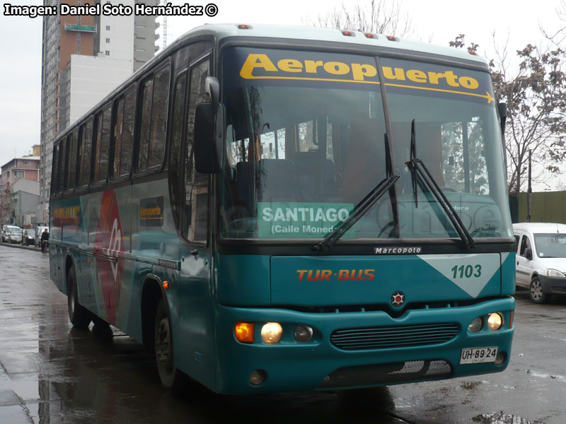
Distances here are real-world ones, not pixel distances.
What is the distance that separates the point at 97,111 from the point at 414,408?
606 cm

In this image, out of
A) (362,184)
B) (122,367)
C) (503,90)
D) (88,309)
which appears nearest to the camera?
(362,184)

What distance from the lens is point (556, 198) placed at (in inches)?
1142

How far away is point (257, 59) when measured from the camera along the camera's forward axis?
5.73 meters

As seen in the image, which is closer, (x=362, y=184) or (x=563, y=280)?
(x=362, y=184)

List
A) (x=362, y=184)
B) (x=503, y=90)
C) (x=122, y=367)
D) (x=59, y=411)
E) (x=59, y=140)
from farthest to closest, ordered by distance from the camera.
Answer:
(x=503, y=90) → (x=59, y=140) → (x=122, y=367) → (x=59, y=411) → (x=362, y=184)

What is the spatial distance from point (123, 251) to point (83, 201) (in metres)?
2.82

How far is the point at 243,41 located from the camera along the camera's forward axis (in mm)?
5770

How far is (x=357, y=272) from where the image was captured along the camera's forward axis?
18.3ft

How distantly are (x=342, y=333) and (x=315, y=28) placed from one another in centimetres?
237

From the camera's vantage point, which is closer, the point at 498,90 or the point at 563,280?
the point at 563,280

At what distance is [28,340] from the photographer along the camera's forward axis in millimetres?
10766

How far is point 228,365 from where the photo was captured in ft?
18.0

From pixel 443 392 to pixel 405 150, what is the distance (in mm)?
2814

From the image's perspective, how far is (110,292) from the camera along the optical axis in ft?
30.2

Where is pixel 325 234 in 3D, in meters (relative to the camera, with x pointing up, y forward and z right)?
(-0.16, 5.51, 0.30)

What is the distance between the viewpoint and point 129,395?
734 centimetres

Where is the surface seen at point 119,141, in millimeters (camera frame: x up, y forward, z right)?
(802, 8914, -1858)

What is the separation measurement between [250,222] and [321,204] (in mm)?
524

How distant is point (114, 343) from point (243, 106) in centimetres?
603

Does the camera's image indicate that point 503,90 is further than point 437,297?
Yes

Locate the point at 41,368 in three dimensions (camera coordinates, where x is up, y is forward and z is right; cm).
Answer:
(-174, 867, -268)

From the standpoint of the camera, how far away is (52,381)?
7.93 metres
